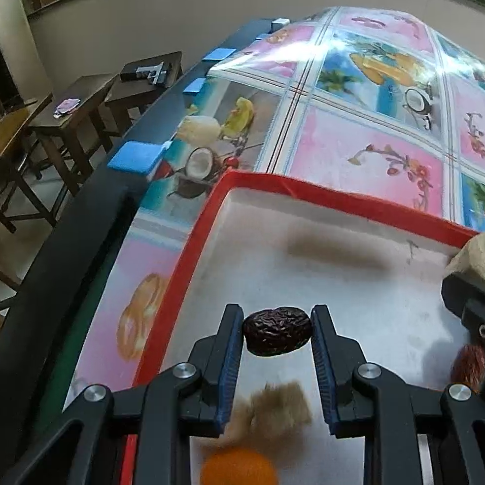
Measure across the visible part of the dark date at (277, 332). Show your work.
Real size ~ 1.8 cm
Endpoints: (273, 308), (282, 354)
Apparent size = sqrt((282 - 273)**2 + (354 - 308)**2) = 47 px
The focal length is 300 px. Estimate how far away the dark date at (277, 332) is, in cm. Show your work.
Depth = focal length * real size / apparent size = 300 * 1.8 / 47 = 11.5 cm
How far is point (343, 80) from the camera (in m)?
0.231
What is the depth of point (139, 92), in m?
0.822
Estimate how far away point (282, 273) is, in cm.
16.7
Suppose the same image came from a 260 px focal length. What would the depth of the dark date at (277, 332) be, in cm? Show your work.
Depth = focal length * real size / apparent size = 260 * 1.8 / 47 = 10.0 cm
